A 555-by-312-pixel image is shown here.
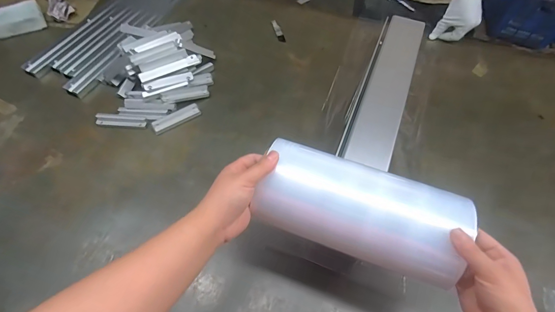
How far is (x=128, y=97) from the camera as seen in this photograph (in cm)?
68.3

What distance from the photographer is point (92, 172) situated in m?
0.597

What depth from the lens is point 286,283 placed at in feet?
1.613

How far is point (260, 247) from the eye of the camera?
19.83 inches

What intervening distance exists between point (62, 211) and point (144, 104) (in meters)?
0.252

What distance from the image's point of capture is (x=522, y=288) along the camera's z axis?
0.987ft

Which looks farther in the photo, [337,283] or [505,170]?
[505,170]

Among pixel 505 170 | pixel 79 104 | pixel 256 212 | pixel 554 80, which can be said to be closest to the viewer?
pixel 256 212

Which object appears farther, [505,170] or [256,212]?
[505,170]

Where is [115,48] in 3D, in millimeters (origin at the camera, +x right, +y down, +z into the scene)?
(-383, -254, 754)

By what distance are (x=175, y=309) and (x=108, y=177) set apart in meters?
0.276

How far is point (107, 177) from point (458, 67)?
80.8 cm

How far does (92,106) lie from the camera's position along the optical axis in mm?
677

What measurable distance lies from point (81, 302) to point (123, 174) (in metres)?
0.373

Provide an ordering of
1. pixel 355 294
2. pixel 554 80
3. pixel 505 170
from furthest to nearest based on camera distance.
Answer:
pixel 554 80, pixel 505 170, pixel 355 294

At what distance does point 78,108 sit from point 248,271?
19.72 inches

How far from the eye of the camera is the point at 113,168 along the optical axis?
0.605 m

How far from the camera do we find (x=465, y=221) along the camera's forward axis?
336mm

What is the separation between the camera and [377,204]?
0.354 metres

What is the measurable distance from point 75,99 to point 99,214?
29.4 centimetres

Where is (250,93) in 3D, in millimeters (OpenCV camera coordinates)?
(-60, -140, 710)

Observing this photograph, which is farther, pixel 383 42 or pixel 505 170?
pixel 383 42

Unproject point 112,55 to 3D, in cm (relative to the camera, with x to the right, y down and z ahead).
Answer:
(-38.5, -23.3, 74.4)
